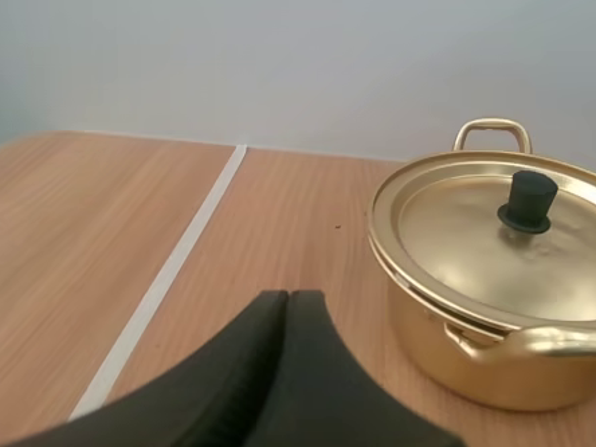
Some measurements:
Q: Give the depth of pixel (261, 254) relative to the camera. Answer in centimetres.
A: About 37.3 centimetres
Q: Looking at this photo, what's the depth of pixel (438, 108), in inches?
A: About 17.7 inches
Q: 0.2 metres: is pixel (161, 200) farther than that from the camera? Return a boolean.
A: True
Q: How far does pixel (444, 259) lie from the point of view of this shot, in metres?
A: About 0.255 metres
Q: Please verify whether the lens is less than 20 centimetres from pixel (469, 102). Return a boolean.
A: False
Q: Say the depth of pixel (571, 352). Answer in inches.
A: About 7.2 inches
